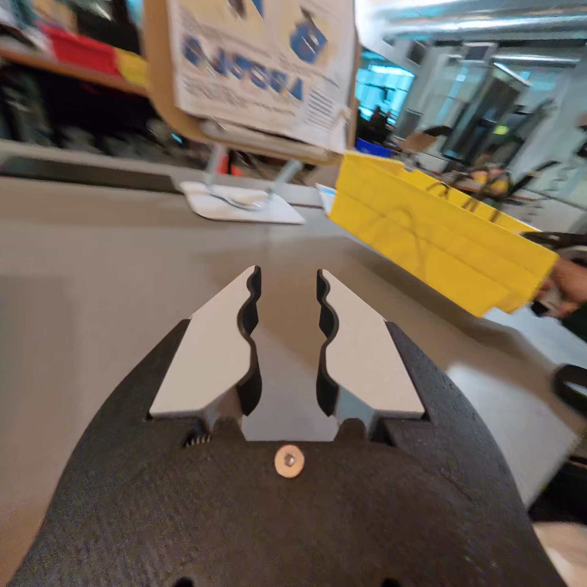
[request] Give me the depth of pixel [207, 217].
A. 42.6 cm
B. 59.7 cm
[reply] A. 42.6 cm
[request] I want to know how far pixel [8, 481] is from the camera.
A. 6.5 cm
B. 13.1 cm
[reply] B. 13.1 cm
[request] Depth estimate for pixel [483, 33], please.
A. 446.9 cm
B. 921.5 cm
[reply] A. 446.9 cm
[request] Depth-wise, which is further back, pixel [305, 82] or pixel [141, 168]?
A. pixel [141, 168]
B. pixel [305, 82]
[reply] A. pixel [141, 168]
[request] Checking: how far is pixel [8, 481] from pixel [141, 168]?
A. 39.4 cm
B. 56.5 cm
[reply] B. 56.5 cm
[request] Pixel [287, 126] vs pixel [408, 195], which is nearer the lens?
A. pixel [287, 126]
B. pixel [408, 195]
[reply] B. pixel [408, 195]
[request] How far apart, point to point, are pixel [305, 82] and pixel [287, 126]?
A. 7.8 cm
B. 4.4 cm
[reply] A. 7.8 cm
